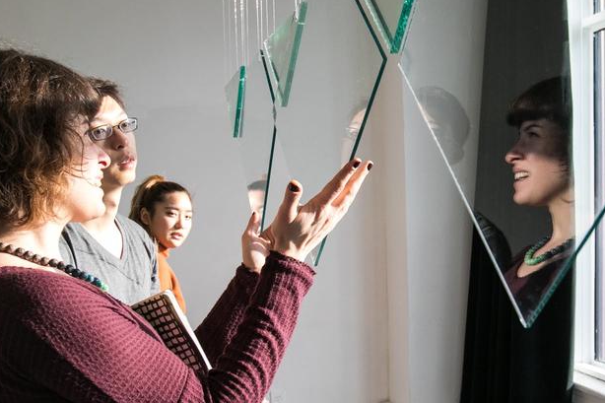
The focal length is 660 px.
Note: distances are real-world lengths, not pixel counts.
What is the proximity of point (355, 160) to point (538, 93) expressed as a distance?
1.03 feet

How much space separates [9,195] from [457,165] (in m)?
0.63

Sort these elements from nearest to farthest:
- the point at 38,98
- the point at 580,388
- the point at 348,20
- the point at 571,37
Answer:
the point at 571,37
the point at 38,98
the point at 348,20
the point at 580,388

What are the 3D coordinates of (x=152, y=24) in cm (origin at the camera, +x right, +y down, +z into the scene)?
(-60, -71, 269)

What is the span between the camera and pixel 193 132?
107 inches

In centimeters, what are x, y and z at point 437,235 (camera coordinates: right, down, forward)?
(59, 15, 289)

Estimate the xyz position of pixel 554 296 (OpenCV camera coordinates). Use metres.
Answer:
(0.94, 0.35, 2.46)

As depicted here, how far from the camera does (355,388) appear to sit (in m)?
2.98

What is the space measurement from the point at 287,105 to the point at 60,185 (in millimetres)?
599

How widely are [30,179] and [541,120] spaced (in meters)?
0.65

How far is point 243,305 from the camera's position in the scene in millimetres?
1258

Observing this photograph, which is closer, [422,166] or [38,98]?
[38,98]

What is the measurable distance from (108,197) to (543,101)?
39.5 inches

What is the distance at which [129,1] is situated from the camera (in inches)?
105

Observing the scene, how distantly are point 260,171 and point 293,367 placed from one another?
147 centimetres

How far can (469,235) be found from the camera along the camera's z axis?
2.91 m

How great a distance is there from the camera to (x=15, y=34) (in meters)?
2.54

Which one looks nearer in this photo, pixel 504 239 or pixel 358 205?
pixel 504 239

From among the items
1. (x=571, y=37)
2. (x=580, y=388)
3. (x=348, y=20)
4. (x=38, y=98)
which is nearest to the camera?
(x=571, y=37)

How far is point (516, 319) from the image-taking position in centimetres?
256

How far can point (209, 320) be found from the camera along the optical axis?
1.28m

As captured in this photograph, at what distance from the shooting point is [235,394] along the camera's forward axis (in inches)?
35.1

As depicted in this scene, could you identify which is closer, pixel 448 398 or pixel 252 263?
pixel 252 263
